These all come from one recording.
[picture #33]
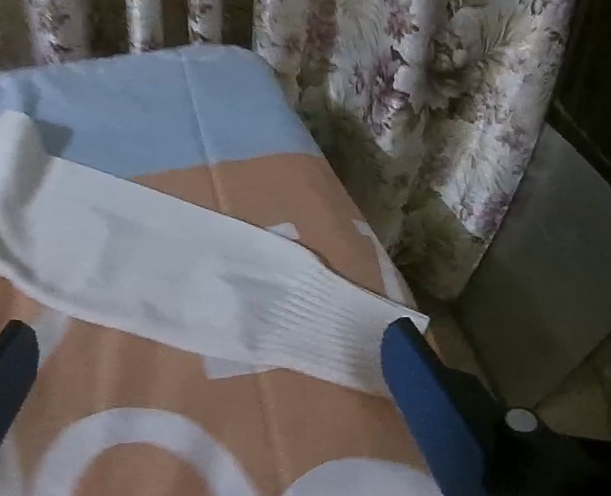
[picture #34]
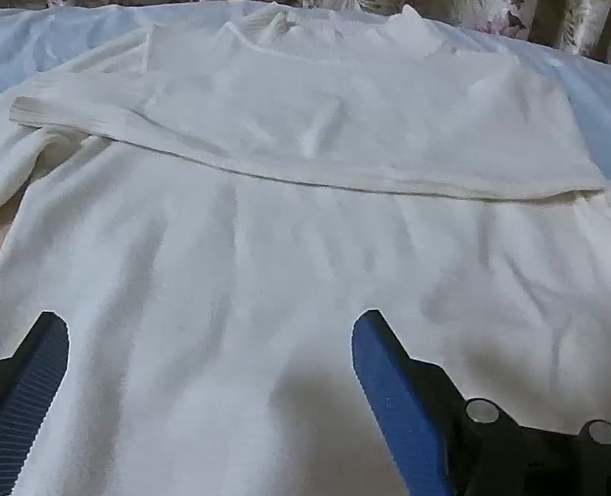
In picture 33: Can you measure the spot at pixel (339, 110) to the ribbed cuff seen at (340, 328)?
59.1cm.
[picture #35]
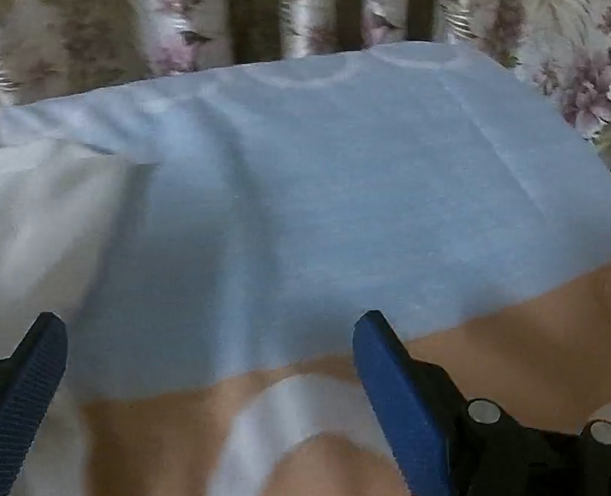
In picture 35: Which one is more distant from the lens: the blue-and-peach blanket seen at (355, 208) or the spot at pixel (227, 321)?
The blue-and-peach blanket seen at (355, 208).
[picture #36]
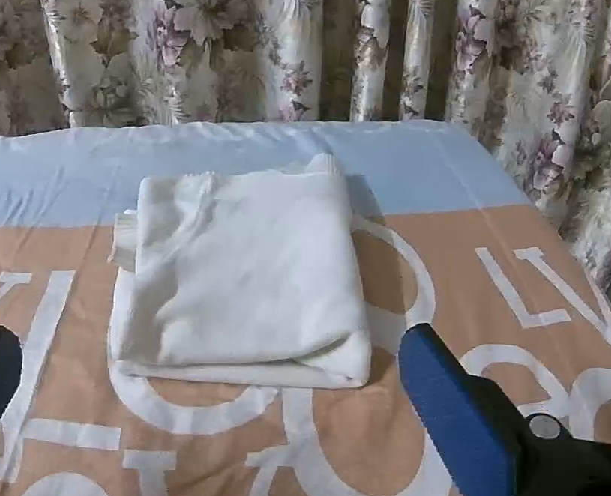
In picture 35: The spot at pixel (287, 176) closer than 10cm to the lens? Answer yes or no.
No.
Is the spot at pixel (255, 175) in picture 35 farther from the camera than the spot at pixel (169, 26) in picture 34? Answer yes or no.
No.
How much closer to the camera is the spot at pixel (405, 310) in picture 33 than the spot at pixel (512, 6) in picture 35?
23.8cm.
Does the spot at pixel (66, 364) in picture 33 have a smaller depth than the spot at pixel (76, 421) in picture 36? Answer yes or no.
Yes.
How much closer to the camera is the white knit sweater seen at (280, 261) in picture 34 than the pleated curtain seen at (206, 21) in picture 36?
48.7cm.
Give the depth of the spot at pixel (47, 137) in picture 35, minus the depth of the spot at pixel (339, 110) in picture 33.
-50.5cm.
